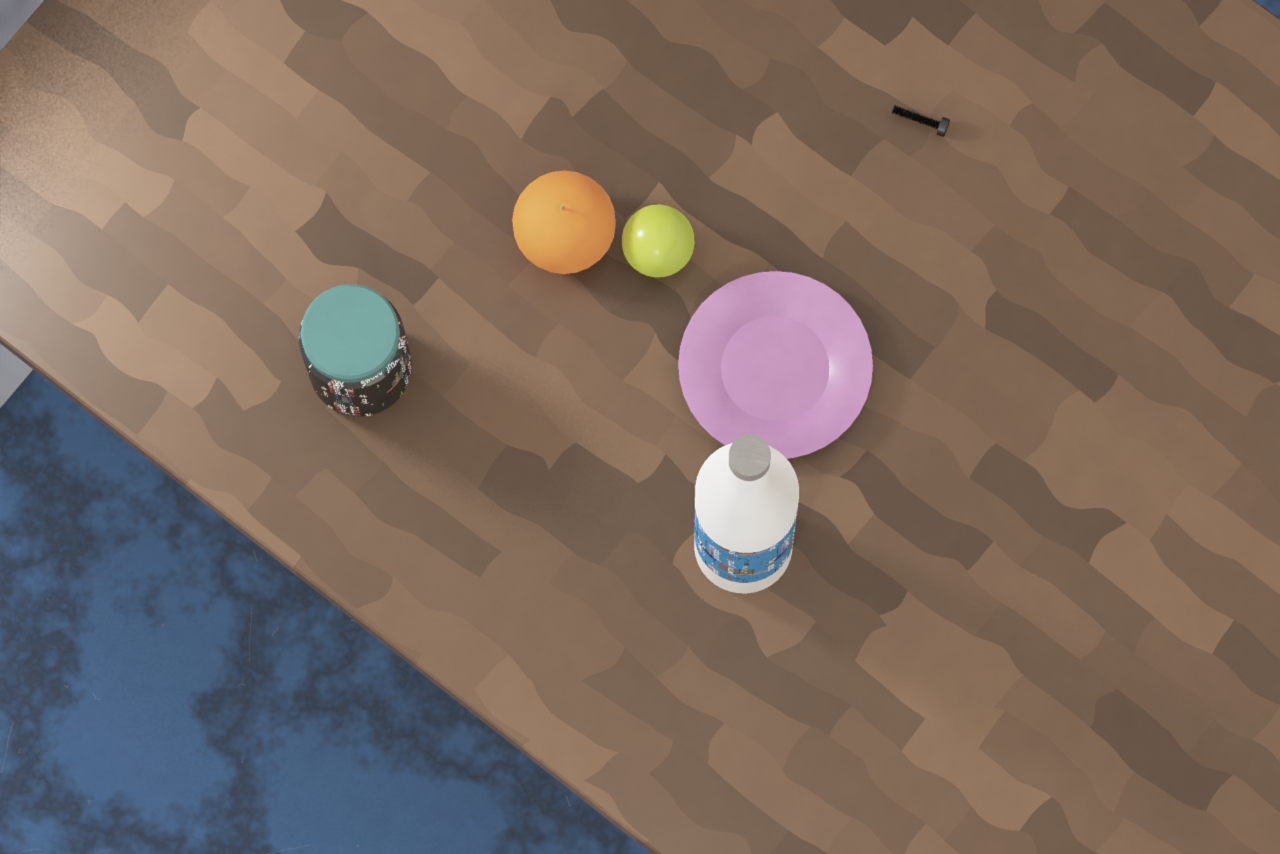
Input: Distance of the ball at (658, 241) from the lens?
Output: around 3.25 metres
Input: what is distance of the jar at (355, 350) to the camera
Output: around 3.17 metres
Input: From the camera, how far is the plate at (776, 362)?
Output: around 3.28 metres
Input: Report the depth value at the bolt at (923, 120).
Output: around 3.32 metres
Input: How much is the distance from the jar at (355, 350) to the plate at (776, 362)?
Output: around 0.34 metres
